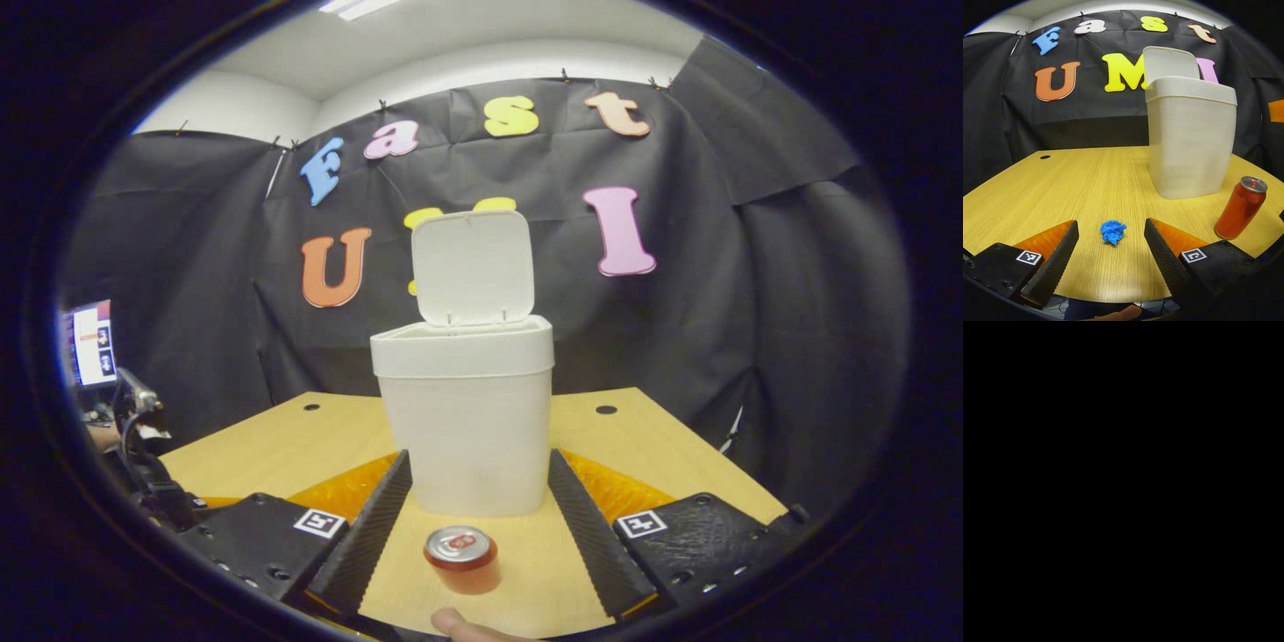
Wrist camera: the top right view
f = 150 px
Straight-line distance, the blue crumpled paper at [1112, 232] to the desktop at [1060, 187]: 0.22 meters.
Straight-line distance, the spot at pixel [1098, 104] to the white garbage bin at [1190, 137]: 0.57 meters.
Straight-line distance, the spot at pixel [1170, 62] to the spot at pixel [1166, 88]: 0.23 meters.
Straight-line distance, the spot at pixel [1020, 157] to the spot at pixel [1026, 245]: 0.95 meters.
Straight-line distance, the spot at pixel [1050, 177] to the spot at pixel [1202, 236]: 0.44 meters.
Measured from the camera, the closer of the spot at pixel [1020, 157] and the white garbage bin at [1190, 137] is the white garbage bin at [1190, 137].
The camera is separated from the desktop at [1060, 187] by 0.35 meters.
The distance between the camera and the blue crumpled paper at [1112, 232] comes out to 0.20 meters.
